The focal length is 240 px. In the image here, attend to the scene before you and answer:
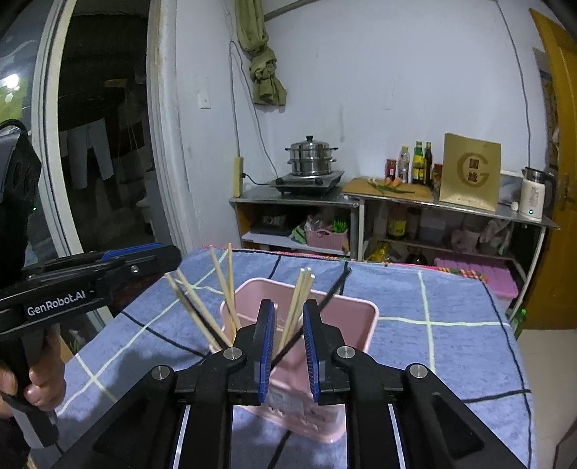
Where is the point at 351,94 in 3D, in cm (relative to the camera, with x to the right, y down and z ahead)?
(39.8, -89.1, 127.3)

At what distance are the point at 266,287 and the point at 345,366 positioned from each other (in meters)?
0.199

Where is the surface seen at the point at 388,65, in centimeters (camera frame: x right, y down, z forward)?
(61.3, -104.8, 108.7)

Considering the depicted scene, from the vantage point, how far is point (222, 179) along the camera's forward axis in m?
1.285

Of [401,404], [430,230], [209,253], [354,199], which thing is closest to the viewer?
[401,404]

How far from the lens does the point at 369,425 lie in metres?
0.046

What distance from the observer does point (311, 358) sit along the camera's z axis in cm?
8.0

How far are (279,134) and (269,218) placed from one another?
2.092 feet

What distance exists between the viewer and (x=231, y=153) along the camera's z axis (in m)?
1.310

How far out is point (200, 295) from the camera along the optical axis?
465 millimetres

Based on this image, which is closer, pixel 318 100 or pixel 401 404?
pixel 401 404

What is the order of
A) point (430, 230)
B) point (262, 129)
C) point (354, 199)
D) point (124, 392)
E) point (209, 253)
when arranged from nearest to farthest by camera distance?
point (124, 392) → point (209, 253) → point (354, 199) → point (430, 230) → point (262, 129)

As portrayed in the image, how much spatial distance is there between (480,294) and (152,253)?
54.1 centimetres

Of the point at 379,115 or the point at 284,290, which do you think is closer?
the point at 284,290

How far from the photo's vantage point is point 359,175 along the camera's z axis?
1453mm

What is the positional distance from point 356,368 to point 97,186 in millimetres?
3564

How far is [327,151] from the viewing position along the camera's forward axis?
4.090 feet

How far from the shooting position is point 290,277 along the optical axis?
1.642 ft

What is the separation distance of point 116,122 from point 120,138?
24.0 centimetres

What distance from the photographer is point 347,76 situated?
1.233 m

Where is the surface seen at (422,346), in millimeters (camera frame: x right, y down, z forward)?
(205, 167, 289)

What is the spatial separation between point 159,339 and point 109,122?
116.96 inches

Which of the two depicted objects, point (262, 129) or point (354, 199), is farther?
point (262, 129)
